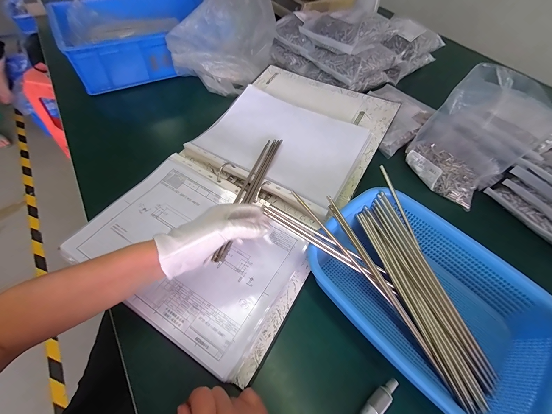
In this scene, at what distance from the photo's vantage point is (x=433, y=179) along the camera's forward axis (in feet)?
1.567

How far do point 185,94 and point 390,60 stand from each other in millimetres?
531

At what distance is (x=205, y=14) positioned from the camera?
0.593m

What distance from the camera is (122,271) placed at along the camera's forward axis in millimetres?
257

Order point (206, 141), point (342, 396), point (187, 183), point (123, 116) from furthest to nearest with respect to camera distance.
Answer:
point (123, 116), point (206, 141), point (187, 183), point (342, 396)

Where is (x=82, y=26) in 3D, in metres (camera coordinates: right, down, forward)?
(-0.506, -0.474, 0.654)

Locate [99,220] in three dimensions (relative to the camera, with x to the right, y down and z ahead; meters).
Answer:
(-0.268, 0.020, 0.380)

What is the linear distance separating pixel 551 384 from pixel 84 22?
1.105 meters

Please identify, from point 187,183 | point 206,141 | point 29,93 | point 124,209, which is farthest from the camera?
point 29,93

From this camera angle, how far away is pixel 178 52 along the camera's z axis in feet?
1.863

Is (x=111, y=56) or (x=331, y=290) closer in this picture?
(x=331, y=290)

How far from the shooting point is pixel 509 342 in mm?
324

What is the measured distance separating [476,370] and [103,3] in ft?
3.583

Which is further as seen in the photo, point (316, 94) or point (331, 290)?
point (316, 94)

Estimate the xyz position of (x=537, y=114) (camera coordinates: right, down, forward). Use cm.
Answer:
(46.8, -16.6, 44.7)

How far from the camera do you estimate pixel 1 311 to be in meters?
0.234

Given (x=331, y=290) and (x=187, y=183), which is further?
(x=187, y=183)

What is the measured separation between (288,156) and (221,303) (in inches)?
11.61

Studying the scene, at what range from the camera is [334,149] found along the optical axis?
500 millimetres

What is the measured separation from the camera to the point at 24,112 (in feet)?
4.158

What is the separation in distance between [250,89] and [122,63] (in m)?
0.310

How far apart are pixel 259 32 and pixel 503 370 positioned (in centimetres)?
81.4

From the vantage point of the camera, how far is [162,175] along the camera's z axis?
0.441 metres
